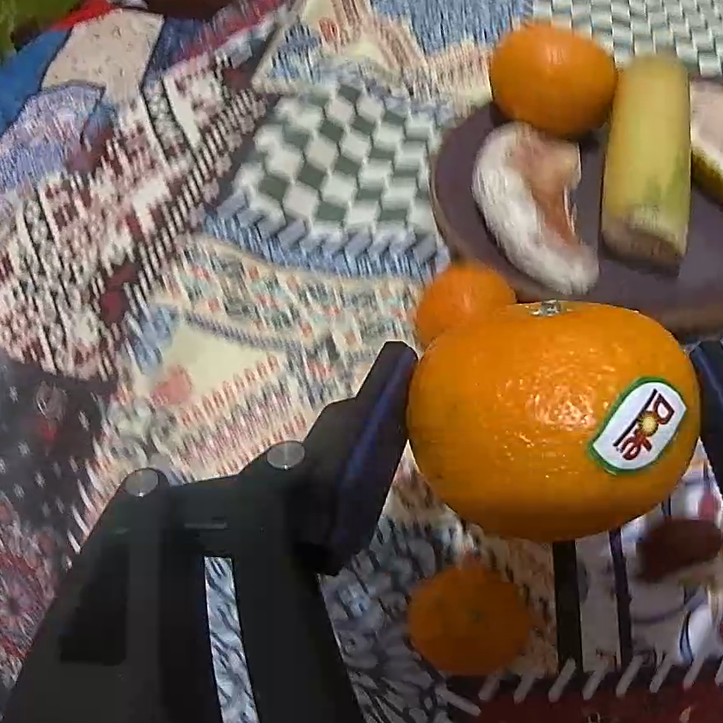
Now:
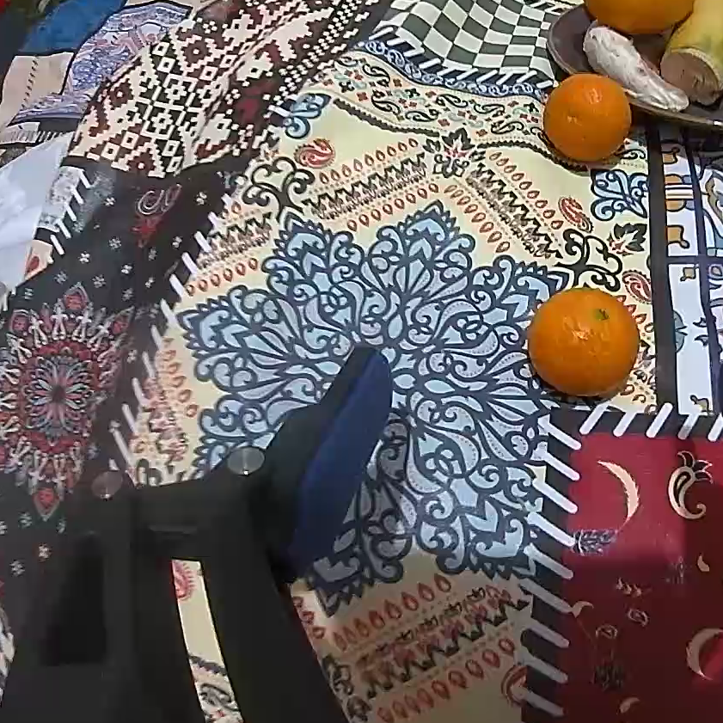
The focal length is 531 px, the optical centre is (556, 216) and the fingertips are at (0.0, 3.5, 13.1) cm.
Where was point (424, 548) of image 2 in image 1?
out of view
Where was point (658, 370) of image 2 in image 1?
[559, 627]
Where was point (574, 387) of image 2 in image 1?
[465, 669]
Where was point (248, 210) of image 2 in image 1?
[118, 466]
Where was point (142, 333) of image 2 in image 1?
[62, 562]
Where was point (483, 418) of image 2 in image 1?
[379, 694]
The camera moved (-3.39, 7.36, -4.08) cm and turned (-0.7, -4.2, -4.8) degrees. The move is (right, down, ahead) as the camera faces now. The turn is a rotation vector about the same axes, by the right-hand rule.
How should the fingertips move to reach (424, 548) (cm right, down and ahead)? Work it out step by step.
Match in image 1: out of view, so can't triangulate
Estimated depth ≈ 11.6 cm
Right of the camera ≈ -3.5 cm
Down from the camera ≈ 8.7 cm
From the fingertips = (right, down, depth) - fingertips = (-3.5, 8.7, 11.6) - (0.0, 3.5, 13.1) = (-3.5, 5.2, -1.5) cm
If I closed now, would that point be between the fingertips? no
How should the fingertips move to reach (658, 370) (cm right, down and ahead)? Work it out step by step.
Match in image 1: (559, 627)
Lens distortion: too large to triangulate
Estimated depth ≈ 16.8 cm
Right of the camera ≈ 3.4 cm
Down from the camera ≈ 5.1 cm
From the fingertips = (right, down, depth) - fingertips = (3.4, 5.1, 16.8) - (0.0, 3.5, 13.1) = (3.4, 1.6, 3.7) cm
If I closed now, would that point be between the fingertips? no
